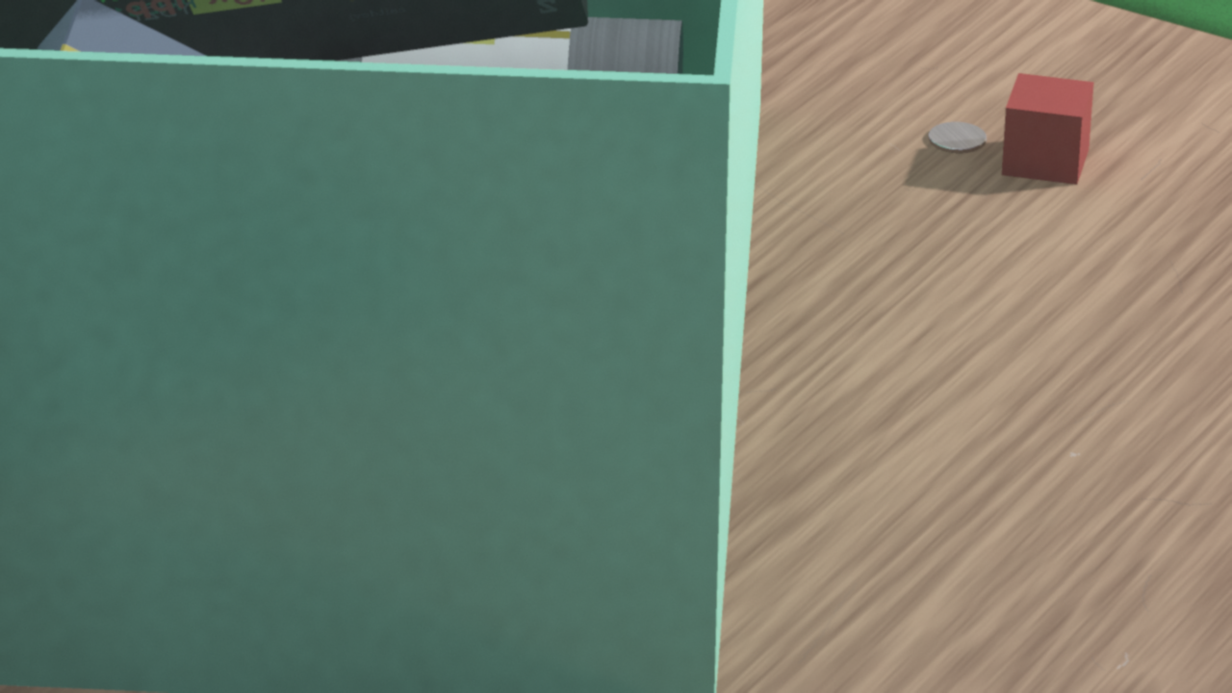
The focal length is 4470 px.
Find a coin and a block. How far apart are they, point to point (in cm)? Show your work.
Coin: at (957, 137), depth: about 169.5 cm
Block: at (1047, 128), depth: about 165.9 cm
Gap across the image: about 3.1 cm
Depth gap = 169.5 - 165.9 = 3.6 cm
Distance = sqrt(gap across the image^2 + depth gap^2) = sqrt(3.1^2 + 3.6^2) = 4.8 cm
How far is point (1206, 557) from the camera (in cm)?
145.4
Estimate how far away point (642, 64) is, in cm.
162.4
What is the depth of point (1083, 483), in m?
1.49
